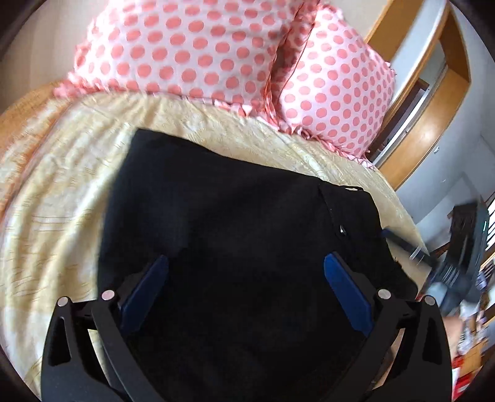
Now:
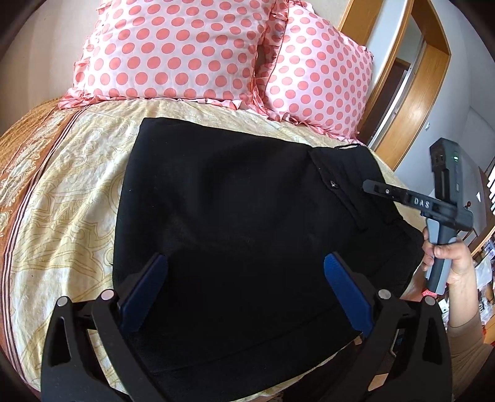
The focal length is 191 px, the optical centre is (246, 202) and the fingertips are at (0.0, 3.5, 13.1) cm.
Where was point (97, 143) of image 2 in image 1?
[84, 152]
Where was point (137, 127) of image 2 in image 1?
[130, 135]
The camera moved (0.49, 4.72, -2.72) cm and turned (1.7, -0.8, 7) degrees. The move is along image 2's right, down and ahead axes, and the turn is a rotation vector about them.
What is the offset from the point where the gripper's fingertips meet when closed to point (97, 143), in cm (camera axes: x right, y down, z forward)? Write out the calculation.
Match in image 1: (84, 152)
Lens distortion: too large to triangulate
Estimated depth: about 18.4 cm
Right of the camera: about -19.6 cm
Down from the camera: about -7.7 cm
Offset = (right, down, depth) - fingertips = (-19.6, -7.7, 18.4) - (0.0, 3.5, 13.1) = (-19.6, -11.2, 5.3) cm
Is that point where the fingertips would close? no
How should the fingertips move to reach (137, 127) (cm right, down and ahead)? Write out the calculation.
Match in image 1: (130, 135)
Lens distortion: too large to triangulate
Estimated depth: about 23.1 cm
Right of the camera: about -16.1 cm
Down from the camera: about -11.0 cm
Offset = (right, down, depth) - fingertips = (-16.1, -11.0, 23.1) - (0.0, 3.5, 13.1) = (-16.1, -14.5, 10.0) cm
Is that point where the fingertips would close? no
